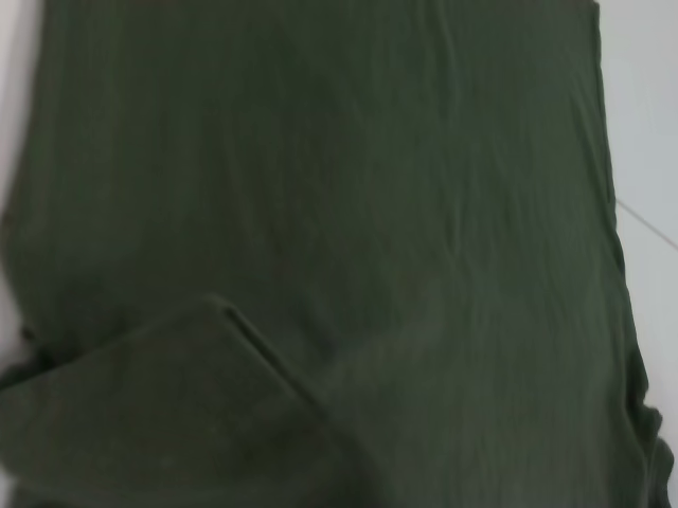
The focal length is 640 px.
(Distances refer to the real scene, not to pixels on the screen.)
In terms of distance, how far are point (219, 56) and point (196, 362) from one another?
0.14 metres

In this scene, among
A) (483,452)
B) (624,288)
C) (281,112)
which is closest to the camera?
(281,112)

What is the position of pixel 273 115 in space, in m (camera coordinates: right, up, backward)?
(-0.027, 0.068, -0.305)

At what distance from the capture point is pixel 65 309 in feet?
0.70

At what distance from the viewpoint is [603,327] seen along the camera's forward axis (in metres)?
0.52

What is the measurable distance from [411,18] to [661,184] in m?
0.45

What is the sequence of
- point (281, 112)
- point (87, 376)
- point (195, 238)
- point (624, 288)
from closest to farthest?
point (87, 376), point (195, 238), point (281, 112), point (624, 288)

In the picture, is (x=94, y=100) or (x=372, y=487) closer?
(x=94, y=100)

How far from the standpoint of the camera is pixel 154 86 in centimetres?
25.9

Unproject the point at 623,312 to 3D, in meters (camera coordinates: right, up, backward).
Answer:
(0.245, -0.046, -0.547)

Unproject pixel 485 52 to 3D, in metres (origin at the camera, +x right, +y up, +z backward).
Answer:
(0.112, 0.150, -0.471)

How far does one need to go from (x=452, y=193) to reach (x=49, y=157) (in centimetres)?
24.9

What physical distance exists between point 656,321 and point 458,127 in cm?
34.2

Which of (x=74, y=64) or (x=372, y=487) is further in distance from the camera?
(x=372, y=487)

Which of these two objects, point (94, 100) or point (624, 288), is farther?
point (624, 288)

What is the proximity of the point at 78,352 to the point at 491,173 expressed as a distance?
0.31 meters

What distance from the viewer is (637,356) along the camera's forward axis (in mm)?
543

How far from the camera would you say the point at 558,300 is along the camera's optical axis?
0.47m

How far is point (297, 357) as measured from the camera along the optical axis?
28.0cm

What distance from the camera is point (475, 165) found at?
430 mm

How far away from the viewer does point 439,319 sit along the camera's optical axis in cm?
36.3

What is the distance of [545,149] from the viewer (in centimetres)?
51.1

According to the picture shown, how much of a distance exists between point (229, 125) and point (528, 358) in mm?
256
